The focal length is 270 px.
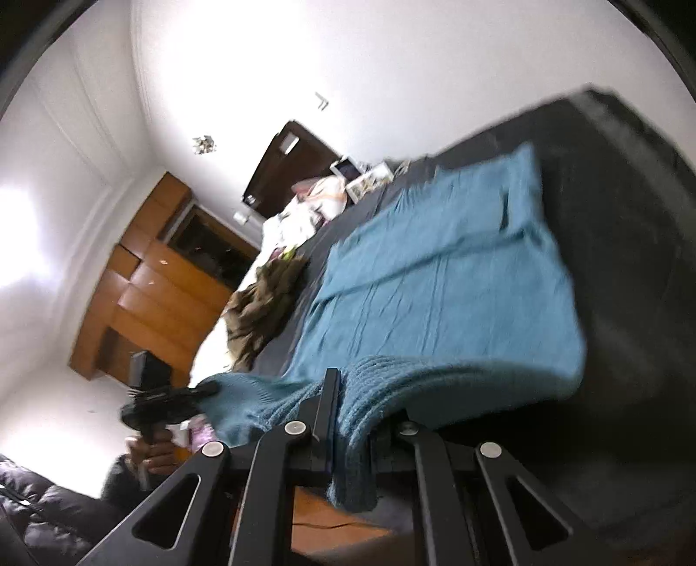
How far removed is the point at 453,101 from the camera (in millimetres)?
762

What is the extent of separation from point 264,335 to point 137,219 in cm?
338.2

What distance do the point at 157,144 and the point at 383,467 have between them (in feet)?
11.993

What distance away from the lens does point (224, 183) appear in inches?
92.60

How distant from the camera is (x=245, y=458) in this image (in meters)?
0.069

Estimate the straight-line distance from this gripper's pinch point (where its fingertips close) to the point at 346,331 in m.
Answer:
0.298

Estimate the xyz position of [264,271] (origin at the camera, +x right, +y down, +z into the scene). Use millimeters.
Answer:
(-252, -100, 753)

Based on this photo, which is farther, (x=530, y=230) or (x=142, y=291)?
(x=142, y=291)

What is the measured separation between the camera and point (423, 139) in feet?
3.320

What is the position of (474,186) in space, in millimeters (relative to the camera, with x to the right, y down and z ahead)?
(188, -185, 359)

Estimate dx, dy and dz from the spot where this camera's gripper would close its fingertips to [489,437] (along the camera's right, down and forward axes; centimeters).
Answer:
(11.2, 7.1, 5.6)

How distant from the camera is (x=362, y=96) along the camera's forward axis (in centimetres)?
93.0

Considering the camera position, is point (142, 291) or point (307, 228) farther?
point (142, 291)

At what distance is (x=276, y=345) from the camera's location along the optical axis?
2.171 ft

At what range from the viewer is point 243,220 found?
271.3cm

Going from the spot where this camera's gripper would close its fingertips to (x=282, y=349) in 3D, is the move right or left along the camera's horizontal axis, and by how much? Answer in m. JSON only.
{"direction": "left", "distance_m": 0.163}

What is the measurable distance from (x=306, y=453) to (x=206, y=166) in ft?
9.598

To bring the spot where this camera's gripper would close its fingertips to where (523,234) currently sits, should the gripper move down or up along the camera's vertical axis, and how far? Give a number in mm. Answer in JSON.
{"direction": "up", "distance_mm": 117}

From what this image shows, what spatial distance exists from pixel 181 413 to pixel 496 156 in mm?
684

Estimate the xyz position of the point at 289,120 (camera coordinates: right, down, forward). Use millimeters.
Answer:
(-353, -1042, 1242)

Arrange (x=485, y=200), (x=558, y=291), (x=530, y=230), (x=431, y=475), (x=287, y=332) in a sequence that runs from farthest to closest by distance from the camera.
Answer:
(x=287, y=332), (x=485, y=200), (x=530, y=230), (x=558, y=291), (x=431, y=475)

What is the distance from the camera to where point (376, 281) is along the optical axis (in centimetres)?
43.8

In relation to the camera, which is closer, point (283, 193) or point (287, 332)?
point (287, 332)

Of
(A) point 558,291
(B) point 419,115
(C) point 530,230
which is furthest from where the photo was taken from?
(B) point 419,115

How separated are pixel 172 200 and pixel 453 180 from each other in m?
3.698

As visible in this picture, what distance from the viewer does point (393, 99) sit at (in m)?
0.882

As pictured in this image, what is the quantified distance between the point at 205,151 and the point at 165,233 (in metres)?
1.623
